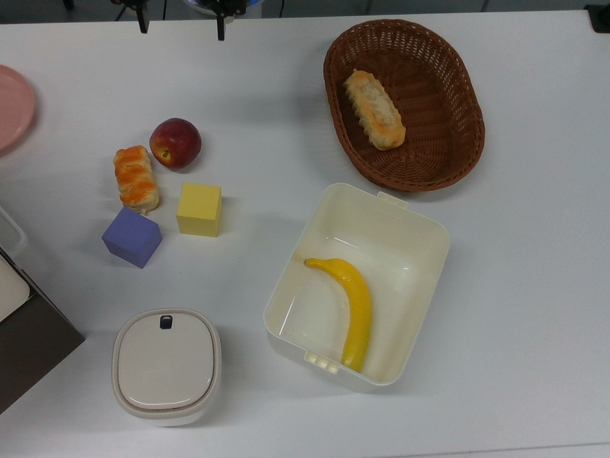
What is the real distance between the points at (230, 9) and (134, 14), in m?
0.116
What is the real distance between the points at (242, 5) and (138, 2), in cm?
11.7
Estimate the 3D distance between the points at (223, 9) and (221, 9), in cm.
0.4
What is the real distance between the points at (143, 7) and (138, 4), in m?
0.017
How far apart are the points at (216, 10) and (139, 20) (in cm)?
9.6
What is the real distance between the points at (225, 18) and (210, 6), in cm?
2.6
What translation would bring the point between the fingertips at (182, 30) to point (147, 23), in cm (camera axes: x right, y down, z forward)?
-4.2, -0.8, -0.4
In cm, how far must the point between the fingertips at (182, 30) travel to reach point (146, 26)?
4.3
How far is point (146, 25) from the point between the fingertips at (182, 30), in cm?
4.3
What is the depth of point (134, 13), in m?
0.657
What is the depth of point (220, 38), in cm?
67.4
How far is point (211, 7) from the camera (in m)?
0.630
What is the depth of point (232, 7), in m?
0.628
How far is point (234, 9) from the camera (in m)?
0.630
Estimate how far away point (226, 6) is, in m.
0.634
